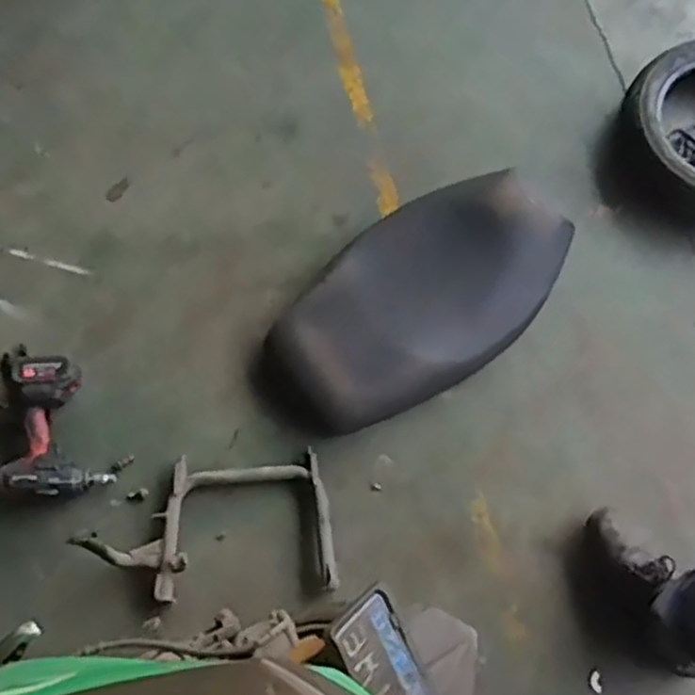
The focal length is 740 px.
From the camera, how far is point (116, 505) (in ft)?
4.446

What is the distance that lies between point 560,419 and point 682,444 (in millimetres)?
219

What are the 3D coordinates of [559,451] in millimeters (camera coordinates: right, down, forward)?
(383, 188, 1345)

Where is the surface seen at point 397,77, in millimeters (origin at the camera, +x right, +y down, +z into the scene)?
(110, -590, 1627)

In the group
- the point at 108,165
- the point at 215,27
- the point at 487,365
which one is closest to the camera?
the point at 487,365

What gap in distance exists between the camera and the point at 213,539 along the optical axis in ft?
4.332

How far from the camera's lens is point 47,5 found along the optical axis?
177.5 cm

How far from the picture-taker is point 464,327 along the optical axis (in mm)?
1396

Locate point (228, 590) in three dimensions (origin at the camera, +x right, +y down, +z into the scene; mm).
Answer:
(-205, 419, 1281)

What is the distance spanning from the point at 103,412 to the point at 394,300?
0.585 meters

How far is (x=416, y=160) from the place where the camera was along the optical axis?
1584mm

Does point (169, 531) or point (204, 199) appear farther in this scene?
point (204, 199)

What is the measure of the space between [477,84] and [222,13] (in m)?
0.679

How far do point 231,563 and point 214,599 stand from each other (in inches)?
2.56

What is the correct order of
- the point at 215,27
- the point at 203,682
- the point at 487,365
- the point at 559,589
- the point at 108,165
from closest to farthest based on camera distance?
the point at 203,682, the point at 559,589, the point at 487,365, the point at 108,165, the point at 215,27

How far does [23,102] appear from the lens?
167.0 centimetres

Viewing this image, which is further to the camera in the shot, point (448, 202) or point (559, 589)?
point (448, 202)

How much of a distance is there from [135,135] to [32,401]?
589mm

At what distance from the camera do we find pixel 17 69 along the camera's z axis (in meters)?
1.705

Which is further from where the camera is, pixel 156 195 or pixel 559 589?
pixel 156 195

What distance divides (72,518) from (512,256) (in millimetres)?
951

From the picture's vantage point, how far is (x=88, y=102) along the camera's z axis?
1.599 metres

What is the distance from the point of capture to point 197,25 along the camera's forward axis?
5.964 feet
